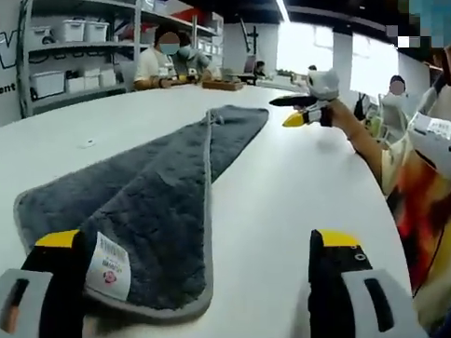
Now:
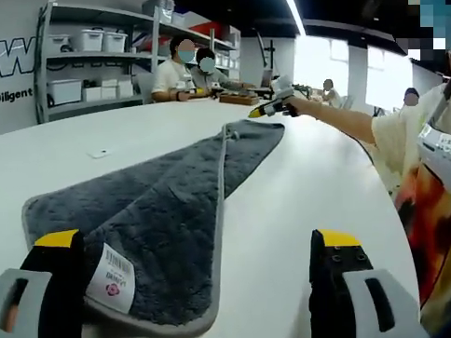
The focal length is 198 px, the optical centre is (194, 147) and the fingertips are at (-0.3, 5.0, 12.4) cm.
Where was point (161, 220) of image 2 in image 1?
[151, 205]
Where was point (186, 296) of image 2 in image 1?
[181, 280]
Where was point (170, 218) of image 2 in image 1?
[160, 203]
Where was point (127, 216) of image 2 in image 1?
[117, 203]
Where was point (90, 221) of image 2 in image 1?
[82, 210]
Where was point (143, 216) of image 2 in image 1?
[133, 203]
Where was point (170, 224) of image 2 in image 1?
[159, 210]
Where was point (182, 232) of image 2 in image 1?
[171, 216]
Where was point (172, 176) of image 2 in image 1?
[159, 162]
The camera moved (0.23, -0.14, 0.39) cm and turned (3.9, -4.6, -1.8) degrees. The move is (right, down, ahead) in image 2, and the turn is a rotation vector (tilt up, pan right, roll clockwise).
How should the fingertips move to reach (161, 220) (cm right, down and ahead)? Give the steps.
Same point in image 1: (151, 205)
Lens distortion: small
Corrected for the turn = (151, 205) rotated by (-3.9, 4.6, 1.8) degrees = (165, 218)
Parallax in x = 165 - 161 = 4 px, too small to triangulate
Depth by eye ≈ 19.8 cm
Right of the camera ≈ -3.5 cm
Down from the camera ≈ 7.8 cm
Offset = (right, down, depth) - fingertips = (-3.5, 7.8, 19.8) - (-0.3, 5.0, 12.4) = (-3.2, 2.8, 7.4) cm
Would the fingertips close on that exact spot? no
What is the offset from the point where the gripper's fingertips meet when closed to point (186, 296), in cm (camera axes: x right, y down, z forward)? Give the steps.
Same point in image 1: (181, 280)
Lens distortion: too large to triangulate
Depth by eye ≈ 11.9 cm
Right of the camera ≈ -0.6 cm
Down from the camera ≈ 11.4 cm
Offset = (right, down, depth) - fingertips = (-0.6, 11.4, 11.9) - (-0.3, 5.0, 12.4) = (-0.3, 6.4, -0.5) cm
Would the fingertips close on that exact spot? no
